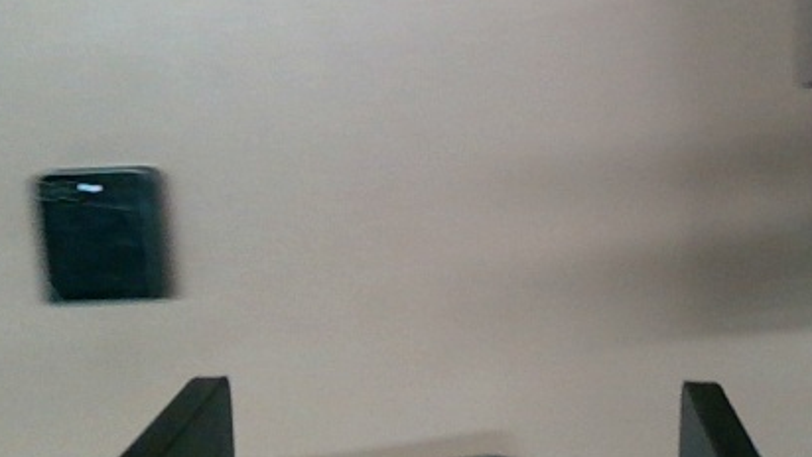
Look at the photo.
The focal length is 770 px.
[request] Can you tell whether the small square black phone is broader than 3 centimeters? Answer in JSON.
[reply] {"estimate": true}
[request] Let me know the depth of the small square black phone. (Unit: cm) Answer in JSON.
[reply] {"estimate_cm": 46.2}
